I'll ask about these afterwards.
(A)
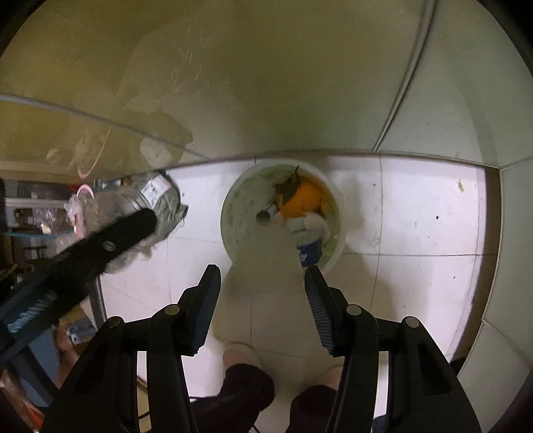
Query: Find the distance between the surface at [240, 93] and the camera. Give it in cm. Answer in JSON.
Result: {"answer_cm": 17.1}
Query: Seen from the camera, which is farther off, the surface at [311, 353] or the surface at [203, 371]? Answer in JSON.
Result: {"answer": "surface at [203, 371]"}
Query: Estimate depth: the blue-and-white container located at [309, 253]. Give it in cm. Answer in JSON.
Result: {"answer_cm": 31.1}
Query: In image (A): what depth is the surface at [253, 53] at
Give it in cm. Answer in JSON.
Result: {"answer_cm": 10.9}
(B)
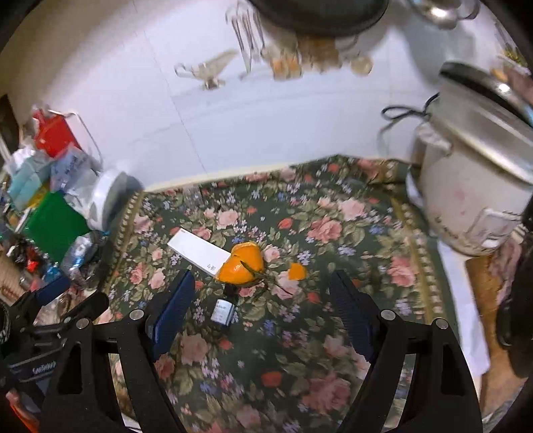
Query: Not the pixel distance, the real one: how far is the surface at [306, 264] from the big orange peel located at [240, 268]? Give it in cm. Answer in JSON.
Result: {"answer_cm": 10.8}
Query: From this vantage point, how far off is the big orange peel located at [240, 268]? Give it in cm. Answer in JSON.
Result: {"answer_cm": 28.9}
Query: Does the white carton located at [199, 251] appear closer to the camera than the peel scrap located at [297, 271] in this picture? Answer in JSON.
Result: {"answer": false}
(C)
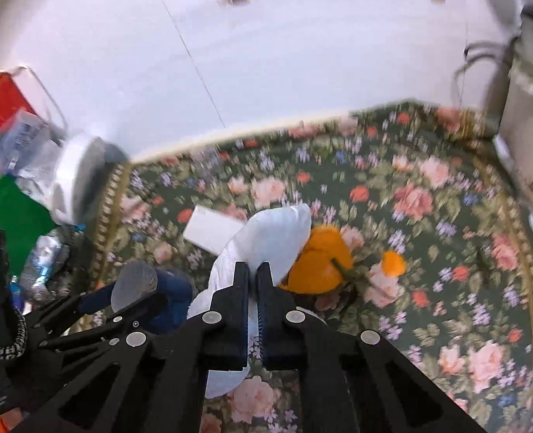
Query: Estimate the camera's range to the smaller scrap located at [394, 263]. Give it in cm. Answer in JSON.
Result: {"answer_cm": 23.5}
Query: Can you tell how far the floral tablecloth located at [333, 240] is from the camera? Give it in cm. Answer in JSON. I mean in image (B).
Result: {"answer_cm": 34.0}
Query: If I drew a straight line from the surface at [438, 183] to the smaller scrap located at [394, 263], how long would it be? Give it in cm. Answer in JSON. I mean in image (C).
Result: {"answer_cm": 14.7}
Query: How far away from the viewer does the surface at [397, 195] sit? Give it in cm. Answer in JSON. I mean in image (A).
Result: {"answer_cm": 36.6}
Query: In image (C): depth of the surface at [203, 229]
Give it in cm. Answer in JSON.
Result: {"answer_cm": 31.4}
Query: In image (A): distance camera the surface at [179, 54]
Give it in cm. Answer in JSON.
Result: {"answer_cm": 10.1}
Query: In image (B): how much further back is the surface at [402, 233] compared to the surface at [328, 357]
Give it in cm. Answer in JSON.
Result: {"answer_cm": 9.3}
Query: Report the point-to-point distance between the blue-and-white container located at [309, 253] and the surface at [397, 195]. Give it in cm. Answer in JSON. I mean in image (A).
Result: {"answer_cm": 24.5}
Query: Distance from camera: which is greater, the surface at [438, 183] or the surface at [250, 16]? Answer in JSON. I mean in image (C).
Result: {"answer": "surface at [438, 183]"}
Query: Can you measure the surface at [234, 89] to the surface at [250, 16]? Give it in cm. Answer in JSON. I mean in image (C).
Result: {"answer_cm": 12.1}
